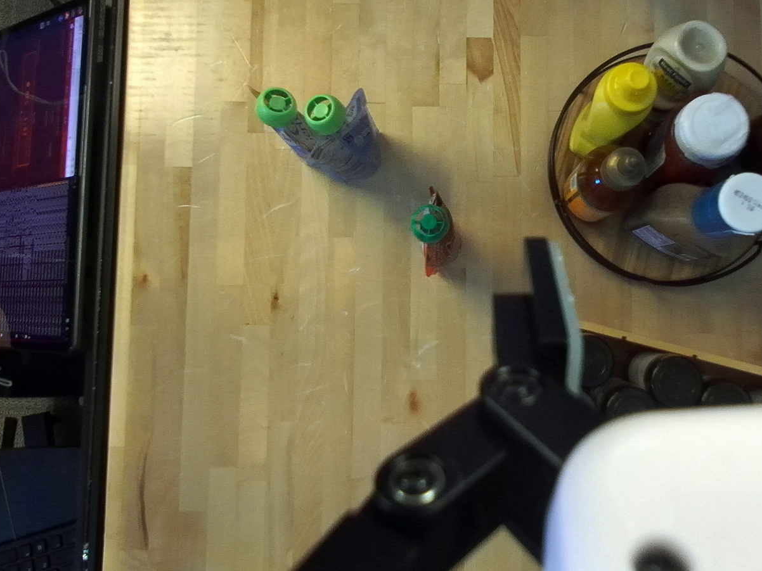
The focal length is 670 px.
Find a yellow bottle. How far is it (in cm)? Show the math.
Position in the image: (624, 92)
Opposite edges: (592, 99), (635, 125)
Span in the image = sqrt((635 - 592)^2 + (125 - 99)^2) = 50 px
Real span: about 4.2 cm
Distance from the camera = focal length * real span / span in the image = 670 * 4.2 / 50 = 56.3 cm
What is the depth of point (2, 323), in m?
0.721
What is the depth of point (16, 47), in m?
0.743
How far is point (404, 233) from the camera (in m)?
0.682
